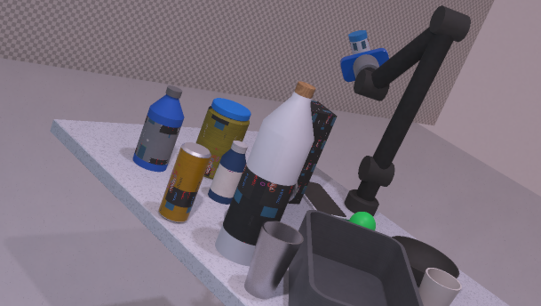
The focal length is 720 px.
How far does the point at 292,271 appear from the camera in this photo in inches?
46.78

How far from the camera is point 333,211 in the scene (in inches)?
60.55

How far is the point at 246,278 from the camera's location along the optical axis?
1118 mm

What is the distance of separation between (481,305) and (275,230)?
515 millimetres

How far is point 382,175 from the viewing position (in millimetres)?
1571

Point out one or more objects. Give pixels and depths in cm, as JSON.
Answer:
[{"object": "can", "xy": [184, 182], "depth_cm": 120.6}, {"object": "bottle", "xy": [228, 173], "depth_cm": 136.0}, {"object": "cup", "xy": [437, 293], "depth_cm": 117.8}]

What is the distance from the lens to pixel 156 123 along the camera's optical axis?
4.493ft

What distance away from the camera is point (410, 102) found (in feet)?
4.954

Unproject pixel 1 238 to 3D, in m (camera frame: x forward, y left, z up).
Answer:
(2.333, 0.869, -0.277)

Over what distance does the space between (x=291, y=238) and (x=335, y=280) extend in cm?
17.6

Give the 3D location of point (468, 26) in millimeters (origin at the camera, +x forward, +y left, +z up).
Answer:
(1446, -398, 255)

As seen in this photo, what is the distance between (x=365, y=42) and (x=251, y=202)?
81.3 cm

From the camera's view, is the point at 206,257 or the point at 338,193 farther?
the point at 338,193

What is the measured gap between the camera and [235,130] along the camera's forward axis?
143.8cm

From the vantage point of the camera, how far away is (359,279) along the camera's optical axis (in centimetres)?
128.9

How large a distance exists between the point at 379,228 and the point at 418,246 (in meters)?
0.130
